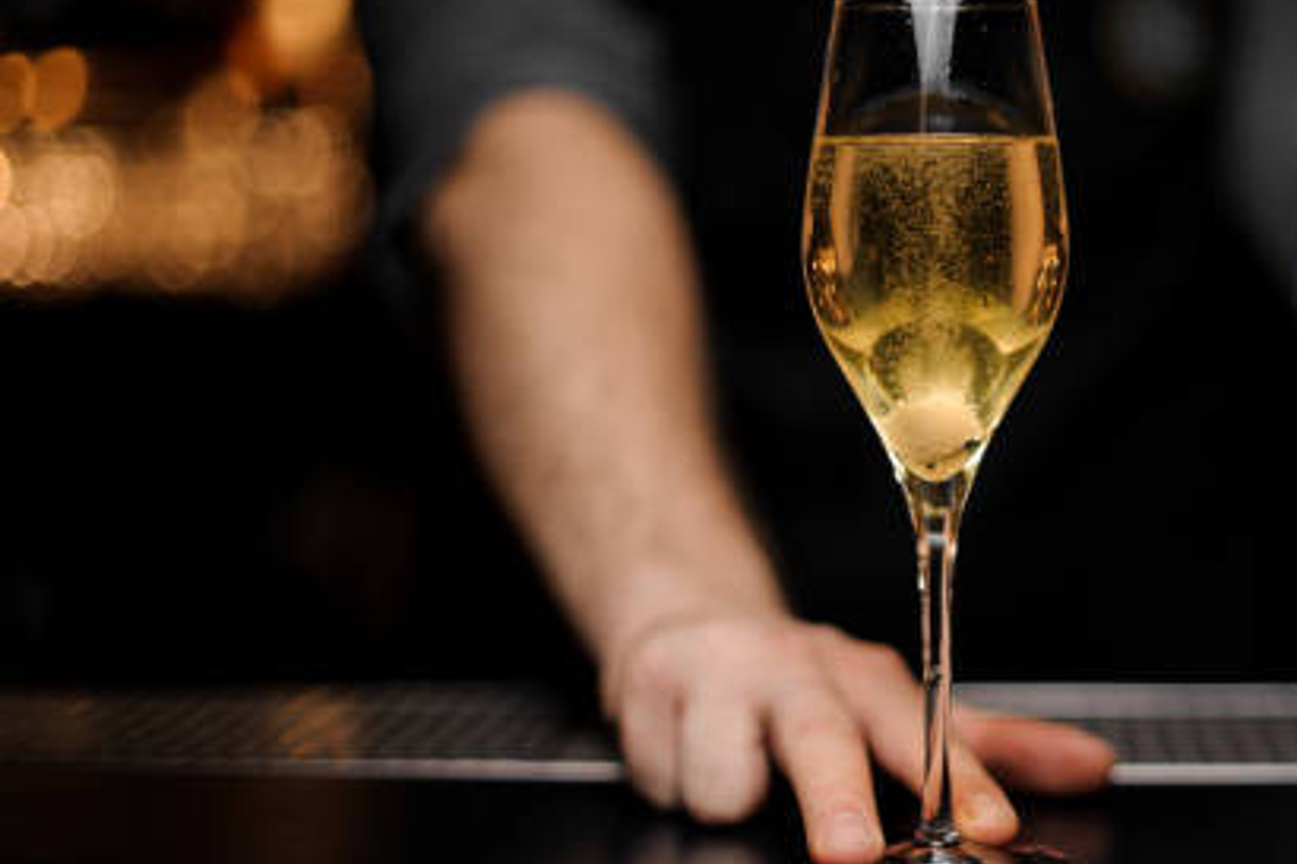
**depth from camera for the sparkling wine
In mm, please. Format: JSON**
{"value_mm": 876}

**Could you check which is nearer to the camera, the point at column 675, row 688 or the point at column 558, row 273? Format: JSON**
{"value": "point at column 675, row 688"}

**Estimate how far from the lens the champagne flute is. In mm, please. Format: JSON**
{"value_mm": 880}

